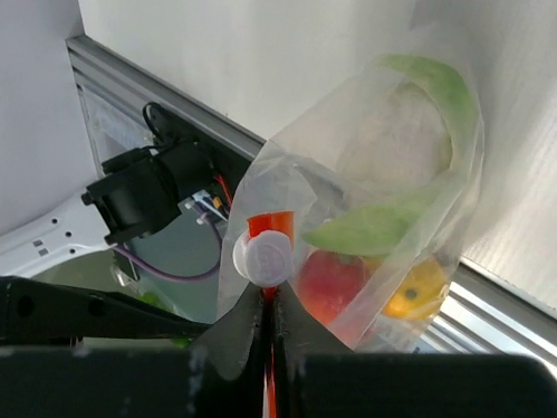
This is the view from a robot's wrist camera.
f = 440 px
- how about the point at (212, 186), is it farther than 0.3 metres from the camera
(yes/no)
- yes
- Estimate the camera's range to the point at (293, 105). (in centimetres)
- approximately 40.2 centimetres
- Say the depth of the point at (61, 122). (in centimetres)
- approximately 72.3 centimetres
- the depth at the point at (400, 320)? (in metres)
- approximately 0.302 metres
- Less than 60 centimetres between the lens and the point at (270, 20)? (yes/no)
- yes
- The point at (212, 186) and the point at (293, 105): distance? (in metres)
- approximately 0.172 metres
